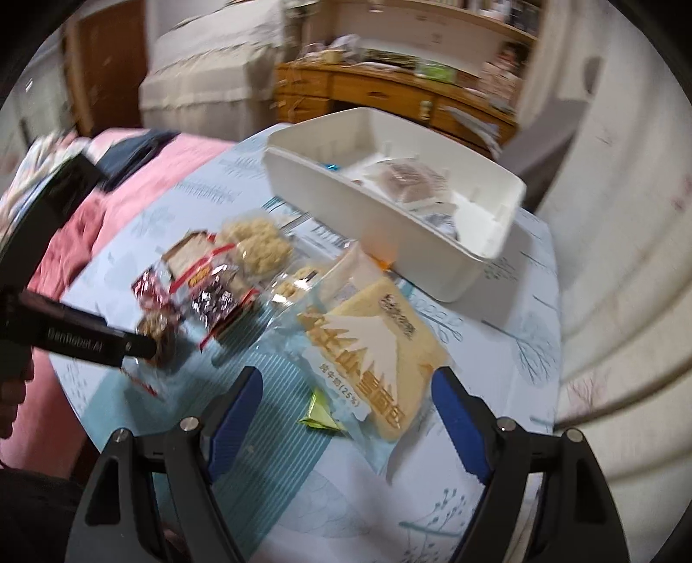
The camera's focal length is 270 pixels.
From where this photo was taken, how far away is pixel column 435, row 270?

24.9 centimeters, roughly.

closer one? pixel column 213, row 306 / pixel column 214, row 426

Pixel column 214, row 426, it seems.

How far back from the lens is pixel column 254, row 327?

About 24.9 centimeters.

